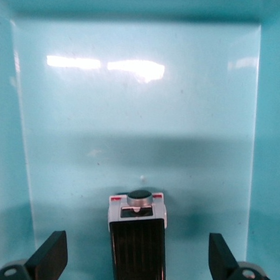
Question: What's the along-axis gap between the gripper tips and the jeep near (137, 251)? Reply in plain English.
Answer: Ignoring sideways offset, the jeep near (137, 251) is ahead of the fingertips along the approach axis by 2.5 cm.

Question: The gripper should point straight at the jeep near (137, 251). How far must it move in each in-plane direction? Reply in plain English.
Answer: The planar move that aligns the end effector with the jeep near (137, 251) is 0.3 cm left and 2.3 cm down.

